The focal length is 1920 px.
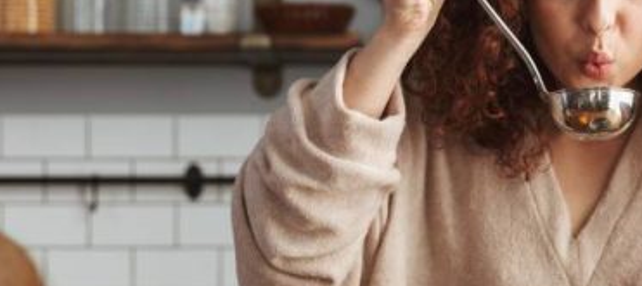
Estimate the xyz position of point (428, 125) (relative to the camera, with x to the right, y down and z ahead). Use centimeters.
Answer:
(12, -2, 213)

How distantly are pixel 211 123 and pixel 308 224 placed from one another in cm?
236

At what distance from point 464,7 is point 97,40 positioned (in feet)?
6.47

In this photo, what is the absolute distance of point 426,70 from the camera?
211cm

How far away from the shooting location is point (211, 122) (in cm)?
423

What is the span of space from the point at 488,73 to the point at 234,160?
220cm

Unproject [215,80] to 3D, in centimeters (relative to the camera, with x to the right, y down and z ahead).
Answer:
(-23, -14, 426)

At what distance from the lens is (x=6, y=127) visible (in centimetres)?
426

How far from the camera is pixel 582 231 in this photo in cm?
206

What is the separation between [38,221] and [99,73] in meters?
0.35

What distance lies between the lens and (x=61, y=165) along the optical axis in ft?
13.9

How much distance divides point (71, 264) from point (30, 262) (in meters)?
0.09

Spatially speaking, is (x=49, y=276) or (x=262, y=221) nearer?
(x=262, y=221)

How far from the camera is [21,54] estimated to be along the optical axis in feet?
13.4

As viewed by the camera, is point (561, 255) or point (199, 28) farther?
point (199, 28)

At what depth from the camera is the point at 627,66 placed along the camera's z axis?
1.98 meters

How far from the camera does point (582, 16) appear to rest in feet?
6.38

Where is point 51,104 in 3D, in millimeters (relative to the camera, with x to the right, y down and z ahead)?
(-594, -84, 4262)

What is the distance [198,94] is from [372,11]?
43 centimetres

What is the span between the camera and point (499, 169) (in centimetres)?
209

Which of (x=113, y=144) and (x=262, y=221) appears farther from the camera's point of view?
(x=113, y=144)
